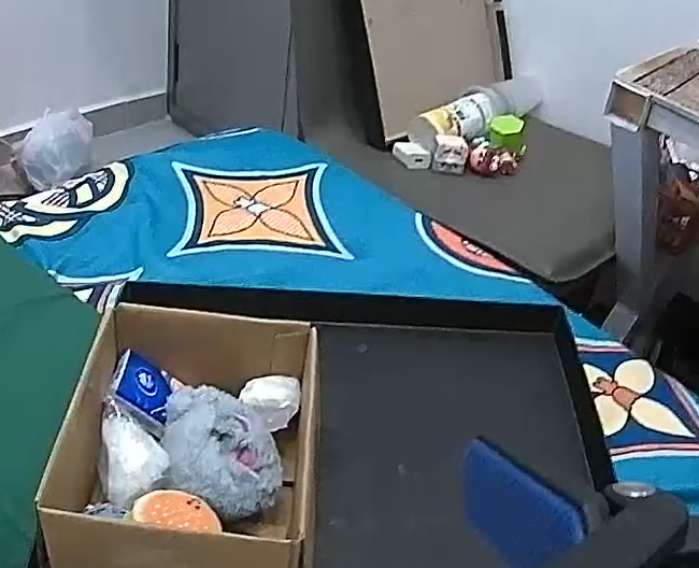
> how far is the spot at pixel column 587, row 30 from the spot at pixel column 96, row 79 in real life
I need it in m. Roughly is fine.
around 1.25 meters
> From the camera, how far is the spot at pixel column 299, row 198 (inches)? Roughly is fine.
around 36 inches
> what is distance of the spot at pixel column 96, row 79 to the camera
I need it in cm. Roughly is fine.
around 191 centimeters
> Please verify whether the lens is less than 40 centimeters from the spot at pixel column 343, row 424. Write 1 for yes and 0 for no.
0
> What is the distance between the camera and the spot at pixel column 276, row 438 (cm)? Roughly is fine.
around 60 centimeters
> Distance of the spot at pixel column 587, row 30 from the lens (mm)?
around 1209 millimeters
